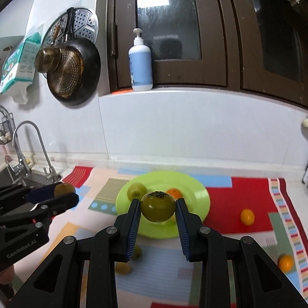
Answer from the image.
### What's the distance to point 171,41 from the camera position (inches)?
13.3

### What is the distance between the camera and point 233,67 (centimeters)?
32.2

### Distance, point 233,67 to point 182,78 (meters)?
0.158

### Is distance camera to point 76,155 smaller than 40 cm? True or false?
False.

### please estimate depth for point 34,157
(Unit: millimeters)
583

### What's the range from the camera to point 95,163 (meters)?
0.482

